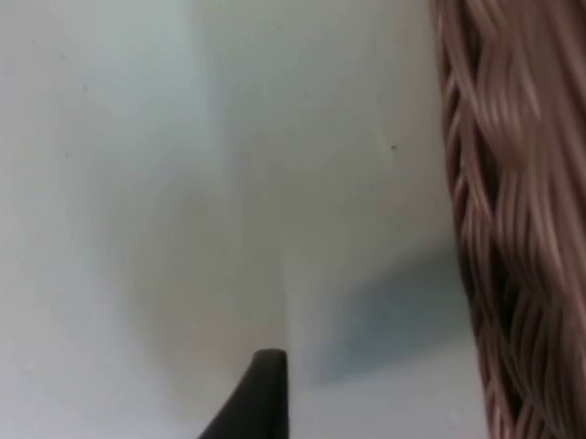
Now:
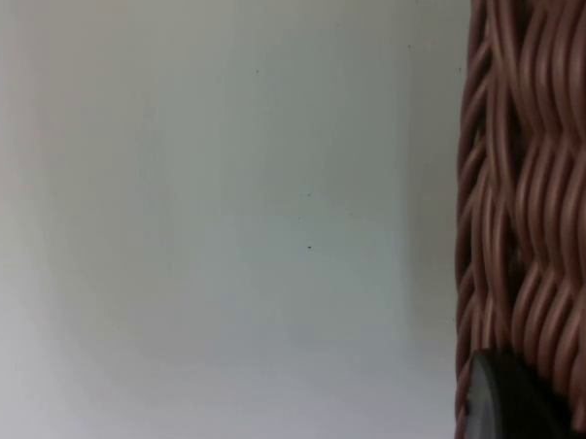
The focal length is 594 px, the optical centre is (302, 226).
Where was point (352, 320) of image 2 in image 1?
out of view
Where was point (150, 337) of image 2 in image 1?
out of view
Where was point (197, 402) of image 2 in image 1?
out of view
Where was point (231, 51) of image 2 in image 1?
out of view
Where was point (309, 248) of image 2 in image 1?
out of view
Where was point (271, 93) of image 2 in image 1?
out of view
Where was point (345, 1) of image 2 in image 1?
out of view
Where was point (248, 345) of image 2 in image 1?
out of view
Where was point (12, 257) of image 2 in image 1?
out of view
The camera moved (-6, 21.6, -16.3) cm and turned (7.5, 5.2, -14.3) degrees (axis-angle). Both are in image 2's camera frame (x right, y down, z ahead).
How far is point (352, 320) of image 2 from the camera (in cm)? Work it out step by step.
Match in image 1: out of view, so can't triangulate
Depth by eye ≈ 30.9 cm
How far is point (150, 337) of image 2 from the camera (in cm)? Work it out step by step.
Match in image 1: out of view, so can't triangulate
Depth by eye ≈ 27.4 cm
